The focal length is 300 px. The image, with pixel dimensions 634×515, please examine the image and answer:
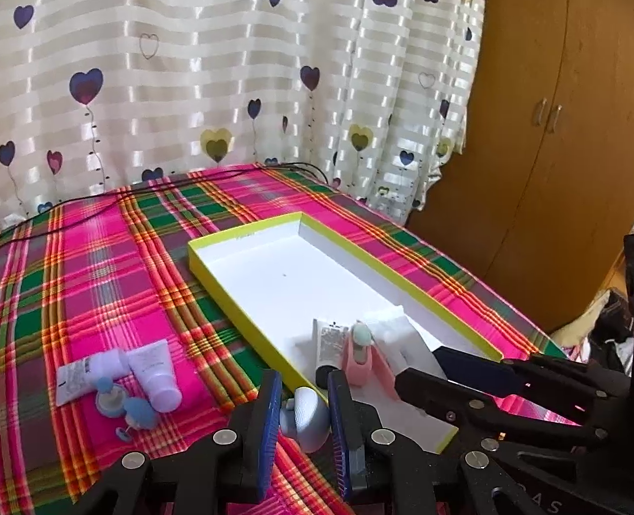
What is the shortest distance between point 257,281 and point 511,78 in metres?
1.042

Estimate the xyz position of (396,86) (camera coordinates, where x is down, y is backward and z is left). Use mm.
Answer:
(-480, -729, -218)

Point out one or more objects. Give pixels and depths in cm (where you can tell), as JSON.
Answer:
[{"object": "box", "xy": [231, 301], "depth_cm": 23.2}, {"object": "grey knob", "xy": [305, 417], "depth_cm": 9.3}, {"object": "tablecloth", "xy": [39, 306]}]

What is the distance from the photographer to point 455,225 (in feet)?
3.487

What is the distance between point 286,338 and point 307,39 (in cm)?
68.4

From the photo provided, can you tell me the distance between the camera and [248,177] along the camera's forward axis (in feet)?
1.861

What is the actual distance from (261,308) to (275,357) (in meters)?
0.075

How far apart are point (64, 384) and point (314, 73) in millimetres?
747

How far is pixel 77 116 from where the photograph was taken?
36.9 cm

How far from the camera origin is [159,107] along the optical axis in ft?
1.525

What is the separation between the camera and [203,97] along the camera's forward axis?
0.515 meters

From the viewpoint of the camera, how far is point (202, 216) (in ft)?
1.345

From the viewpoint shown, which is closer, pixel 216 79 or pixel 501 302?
pixel 501 302

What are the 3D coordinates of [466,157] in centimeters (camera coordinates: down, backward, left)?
(-37.0, -95.0, -52.3)

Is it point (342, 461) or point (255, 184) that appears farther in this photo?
point (255, 184)

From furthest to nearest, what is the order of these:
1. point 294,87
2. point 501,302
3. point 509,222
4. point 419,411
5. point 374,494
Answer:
point 509,222, point 294,87, point 501,302, point 419,411, point 374,494

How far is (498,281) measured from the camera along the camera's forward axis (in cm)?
98.6

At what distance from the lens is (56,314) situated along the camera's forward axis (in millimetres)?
216
